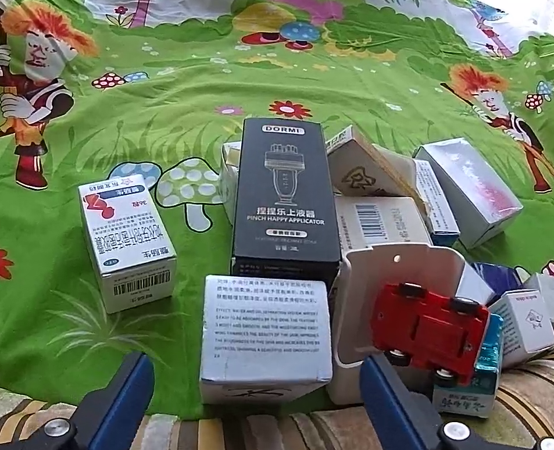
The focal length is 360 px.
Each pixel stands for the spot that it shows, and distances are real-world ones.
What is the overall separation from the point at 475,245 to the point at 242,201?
214 millimetres

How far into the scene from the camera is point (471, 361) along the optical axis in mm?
125

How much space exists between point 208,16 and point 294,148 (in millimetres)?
390

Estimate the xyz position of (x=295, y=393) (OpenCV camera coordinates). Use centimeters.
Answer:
(0.7, 5.9, 11.6)

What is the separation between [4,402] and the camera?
0.374ft

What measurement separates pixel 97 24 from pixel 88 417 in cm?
45.9

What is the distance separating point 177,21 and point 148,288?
0.397m

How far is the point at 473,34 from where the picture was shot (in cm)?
51.6

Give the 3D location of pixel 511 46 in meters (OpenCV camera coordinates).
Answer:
(0.428, -0.335, 0.490)

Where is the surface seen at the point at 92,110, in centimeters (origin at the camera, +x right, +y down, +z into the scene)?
(-17.1, -11.2, 29.4)

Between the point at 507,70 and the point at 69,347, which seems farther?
the point at 507,70

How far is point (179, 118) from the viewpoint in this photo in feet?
1.012

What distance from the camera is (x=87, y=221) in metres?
0.172

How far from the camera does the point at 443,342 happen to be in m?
0.134

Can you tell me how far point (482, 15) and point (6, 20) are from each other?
766 millimetres

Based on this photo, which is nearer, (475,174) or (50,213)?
(50,213)

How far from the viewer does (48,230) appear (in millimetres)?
202

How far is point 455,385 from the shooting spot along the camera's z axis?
0.127 metres

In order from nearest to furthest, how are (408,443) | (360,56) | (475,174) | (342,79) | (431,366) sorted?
(408,443), (431,366), (475,174), (342,79), (360,56)

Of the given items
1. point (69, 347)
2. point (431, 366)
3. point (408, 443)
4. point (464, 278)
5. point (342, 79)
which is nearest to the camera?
point (408, 443)

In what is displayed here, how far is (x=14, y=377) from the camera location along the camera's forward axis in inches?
5.46

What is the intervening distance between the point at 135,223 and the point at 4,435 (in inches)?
4.91

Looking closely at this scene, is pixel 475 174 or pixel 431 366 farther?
pixel 475 174
